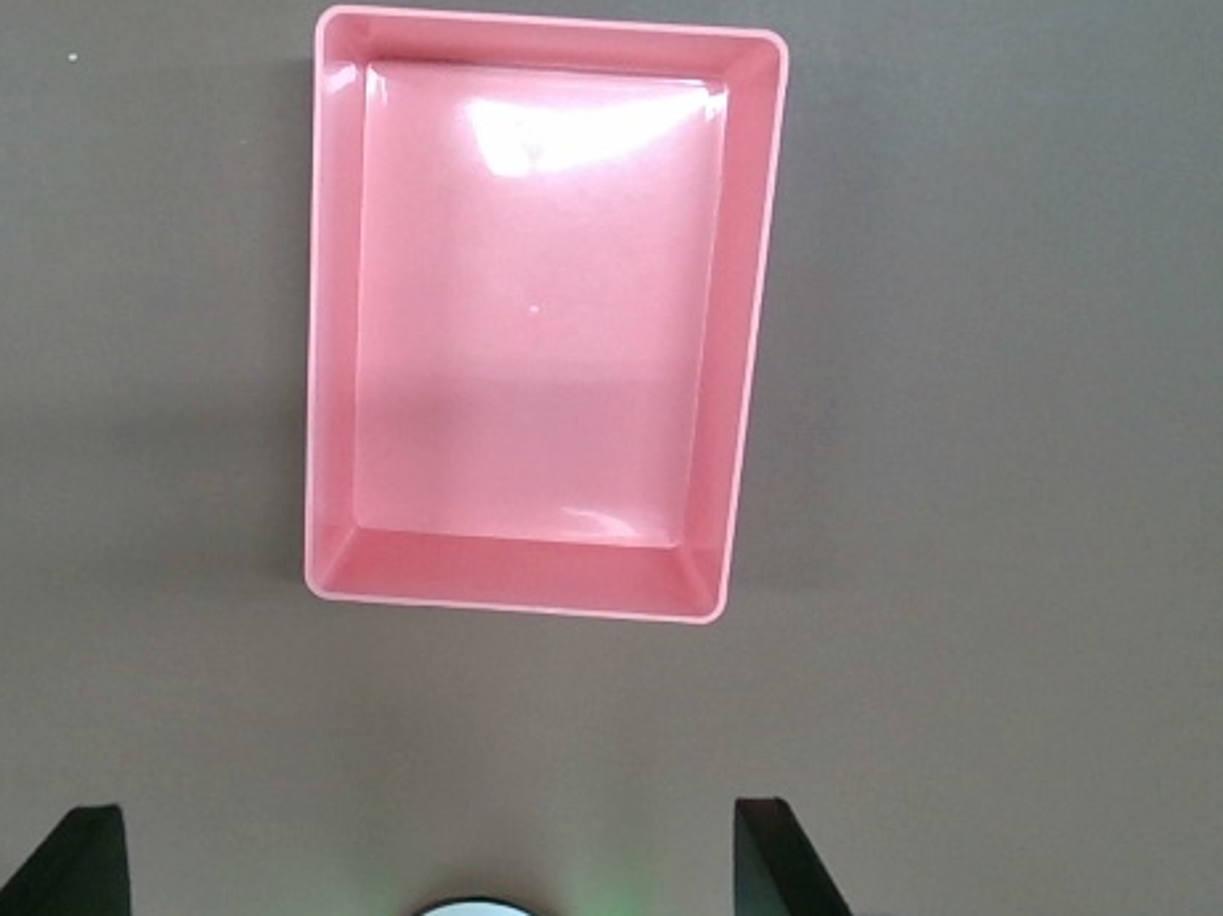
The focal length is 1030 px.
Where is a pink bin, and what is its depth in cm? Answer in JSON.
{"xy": [542, 195], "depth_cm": 63.1}
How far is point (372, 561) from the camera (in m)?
0.638
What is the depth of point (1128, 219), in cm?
62.1
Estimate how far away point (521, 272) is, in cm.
64.2
